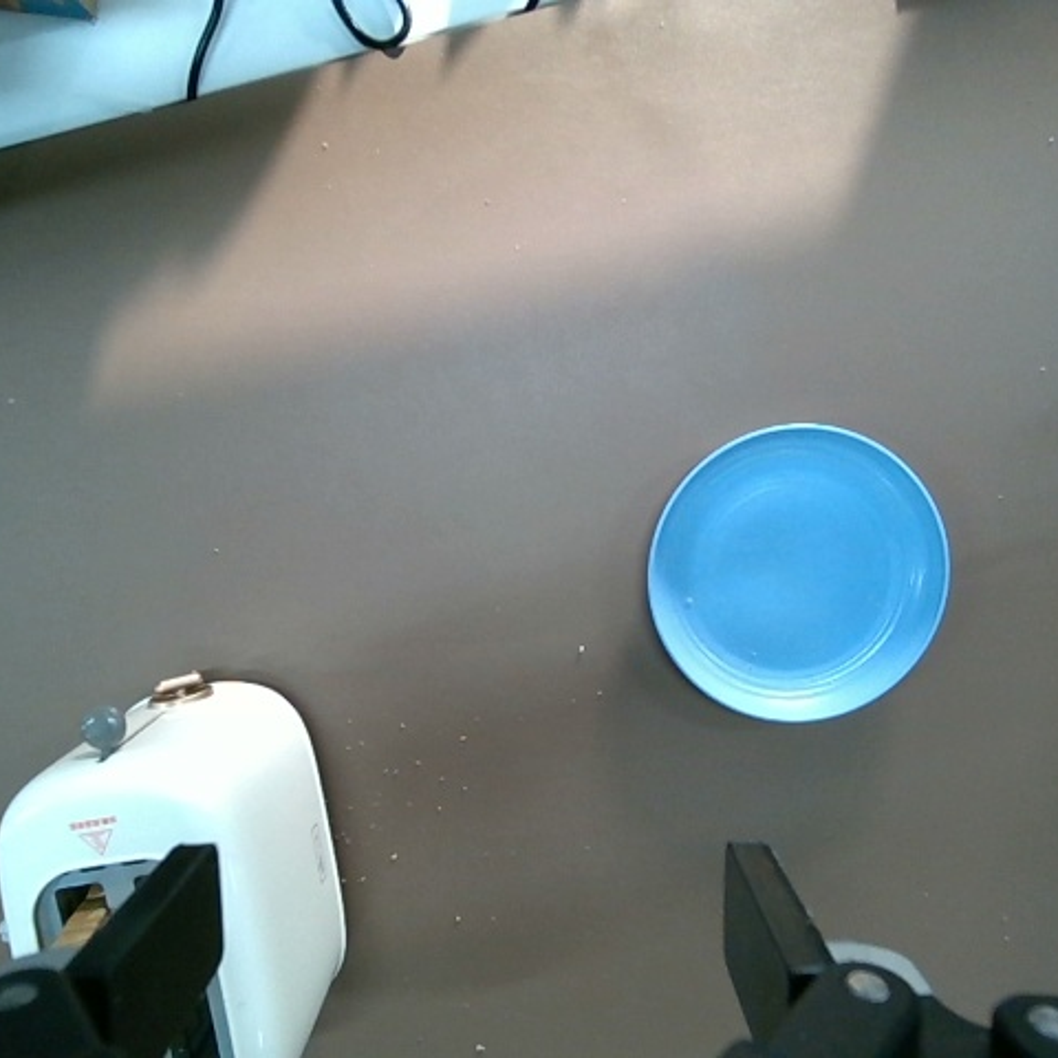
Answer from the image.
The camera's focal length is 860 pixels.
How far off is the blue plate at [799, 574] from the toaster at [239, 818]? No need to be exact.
I get 38 cm.

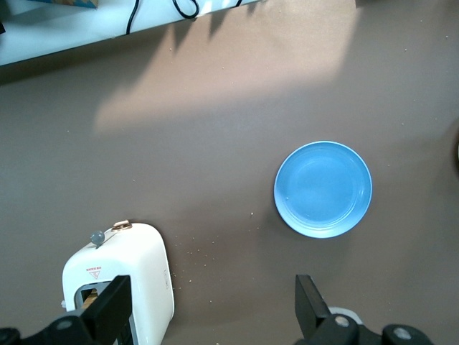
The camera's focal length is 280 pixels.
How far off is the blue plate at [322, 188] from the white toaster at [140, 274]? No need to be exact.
I get 38 cm.

